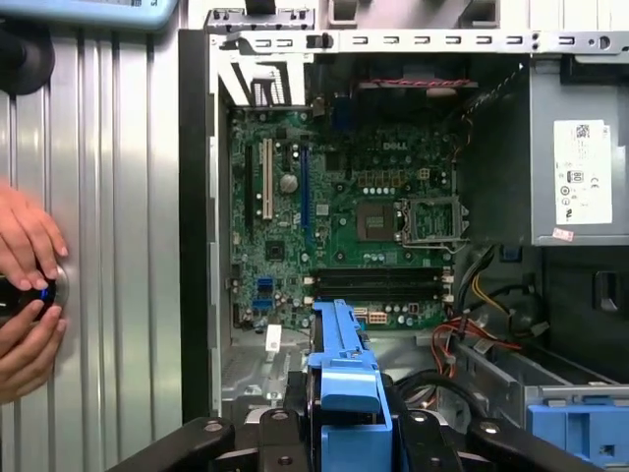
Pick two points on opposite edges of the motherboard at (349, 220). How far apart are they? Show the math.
Real size ≈ 24.5 cm
Edges: (232, 219), (464, 221)
Size in pixels = √((464 − 232)² + (221 − 219)²) = 232 px
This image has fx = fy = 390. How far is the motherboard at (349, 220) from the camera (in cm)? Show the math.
Depth = focal length × real size / size in pixels = 390 × 24.5 / 232 = 41.2 cm
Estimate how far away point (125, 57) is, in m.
0.44
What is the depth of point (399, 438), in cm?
10.3
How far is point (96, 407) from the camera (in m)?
0.45
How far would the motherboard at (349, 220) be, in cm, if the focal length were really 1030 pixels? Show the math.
Depth = focal length × real size / size in pixels = 1030 × 24.5 / 232 = 108.8 cm
